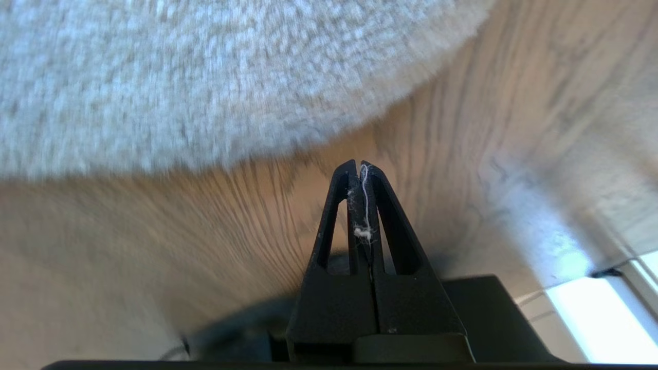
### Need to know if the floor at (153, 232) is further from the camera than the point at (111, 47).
Yes.

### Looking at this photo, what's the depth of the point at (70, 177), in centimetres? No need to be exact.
19 cm.

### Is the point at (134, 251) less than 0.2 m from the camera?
No.

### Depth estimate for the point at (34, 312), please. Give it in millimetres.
312 mm.

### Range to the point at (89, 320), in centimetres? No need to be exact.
37 cm.

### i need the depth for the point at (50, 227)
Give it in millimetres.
224 mm.

